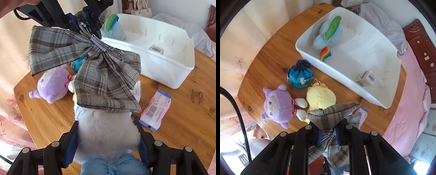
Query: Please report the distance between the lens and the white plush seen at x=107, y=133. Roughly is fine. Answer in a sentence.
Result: From the lens, the white plush seen at x=107, y=133 is about 91 mm away.
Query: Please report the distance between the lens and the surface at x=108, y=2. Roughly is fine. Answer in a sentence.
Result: From the lens, the surface at x=108, y=2 is about 119 mm away.
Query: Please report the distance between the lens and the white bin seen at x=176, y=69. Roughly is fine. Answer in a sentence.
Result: From the lens, the white bin seen at x=176, y=69 is about 189 mm away.
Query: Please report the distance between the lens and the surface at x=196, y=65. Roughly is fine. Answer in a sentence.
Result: From the lens, the surface at x=196, y=65 is about 281 mm away.
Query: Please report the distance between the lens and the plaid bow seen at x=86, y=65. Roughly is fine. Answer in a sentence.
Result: From the lens, the plaid bow seen at x=86, y=65 is about 117 mm away.
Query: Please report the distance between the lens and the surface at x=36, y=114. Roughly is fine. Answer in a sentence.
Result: From the lens, the surface at x=36, y=114 is about 235 mm away.
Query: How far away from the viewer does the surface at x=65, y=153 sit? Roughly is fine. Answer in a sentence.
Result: The range from the camera to the surface at x=65, y=153 is 64 mm.
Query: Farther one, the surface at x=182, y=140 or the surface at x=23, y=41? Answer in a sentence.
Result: Measured from the camera, the farther of the surface at x=182, y=140 and the surface at x=23, y=41 is the surface at x=23, y=41.
